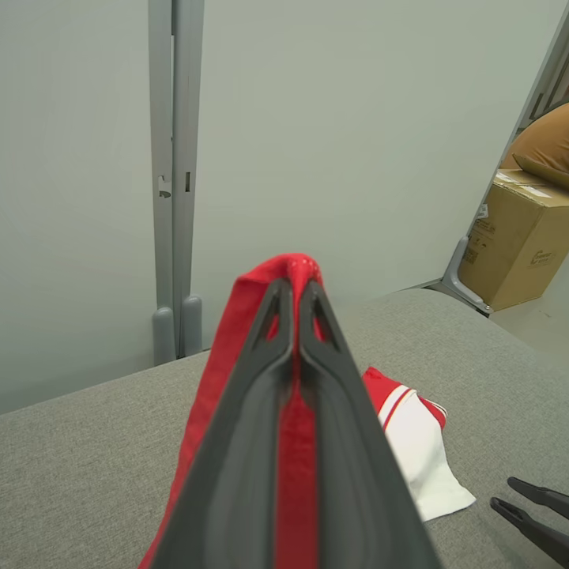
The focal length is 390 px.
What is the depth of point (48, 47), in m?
0.38
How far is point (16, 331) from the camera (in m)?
0.52
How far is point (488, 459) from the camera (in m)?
0.40
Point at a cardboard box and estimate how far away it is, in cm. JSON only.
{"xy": [541, 202], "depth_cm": 110.4}
